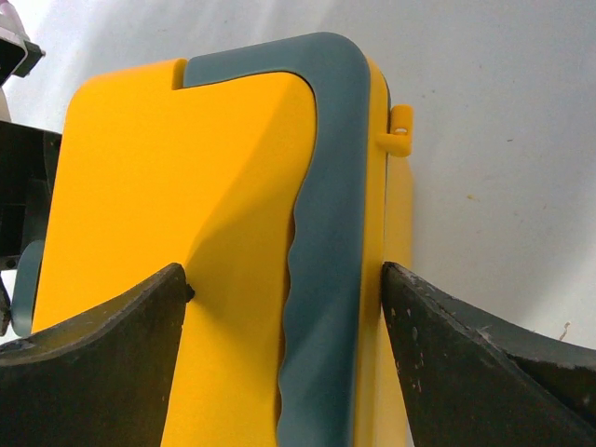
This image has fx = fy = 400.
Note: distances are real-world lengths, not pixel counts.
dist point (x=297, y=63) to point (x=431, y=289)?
Around 91mm.
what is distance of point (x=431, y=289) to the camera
Around 116mm.
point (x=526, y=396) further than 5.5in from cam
No.
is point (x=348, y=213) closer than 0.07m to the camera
No.
